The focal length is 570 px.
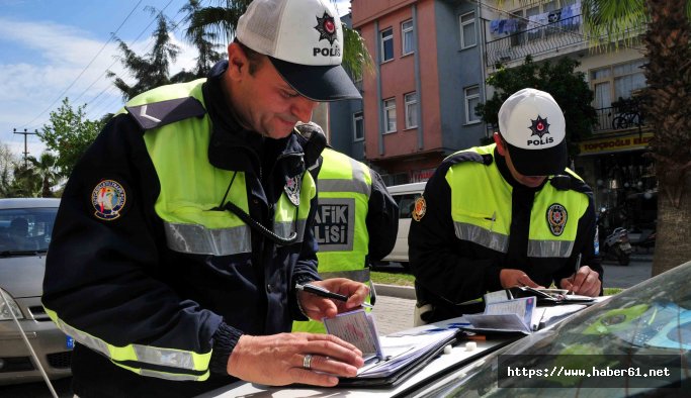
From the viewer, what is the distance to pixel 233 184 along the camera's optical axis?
4.88 feet

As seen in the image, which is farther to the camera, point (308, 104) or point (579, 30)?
point (579, 30)

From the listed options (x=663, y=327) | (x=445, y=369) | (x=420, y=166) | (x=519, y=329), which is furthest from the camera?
(x=420, y=166)

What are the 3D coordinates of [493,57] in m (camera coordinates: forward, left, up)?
(18.58, -4.79, 4.61)

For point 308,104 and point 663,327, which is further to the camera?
point 308,104

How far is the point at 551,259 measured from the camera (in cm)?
259

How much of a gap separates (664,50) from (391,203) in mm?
5692

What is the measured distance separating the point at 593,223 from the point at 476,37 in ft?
57.5

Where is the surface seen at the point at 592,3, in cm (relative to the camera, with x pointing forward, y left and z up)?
(793, -342, 271)

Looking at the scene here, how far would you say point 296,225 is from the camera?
174 centimetres

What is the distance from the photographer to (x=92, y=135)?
26688mm

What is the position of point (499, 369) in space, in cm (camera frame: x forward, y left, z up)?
(133, -36, -39)

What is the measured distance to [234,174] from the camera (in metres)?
1.50

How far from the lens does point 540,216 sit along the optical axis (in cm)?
258

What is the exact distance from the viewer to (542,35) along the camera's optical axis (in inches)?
679

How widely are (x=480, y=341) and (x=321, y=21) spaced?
3.60 feet

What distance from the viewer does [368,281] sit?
325 centimetres

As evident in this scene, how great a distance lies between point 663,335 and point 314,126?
48.9 inches

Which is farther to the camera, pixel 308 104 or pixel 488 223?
pixel 488 223

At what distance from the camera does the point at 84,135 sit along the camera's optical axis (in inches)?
1054

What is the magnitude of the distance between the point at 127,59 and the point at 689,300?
30.5 metres

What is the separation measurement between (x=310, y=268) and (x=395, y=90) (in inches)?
779

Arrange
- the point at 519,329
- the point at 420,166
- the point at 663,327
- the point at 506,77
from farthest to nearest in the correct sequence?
the point at 420,166, the point at 506,77, the point at 519,329, the point at 663,327
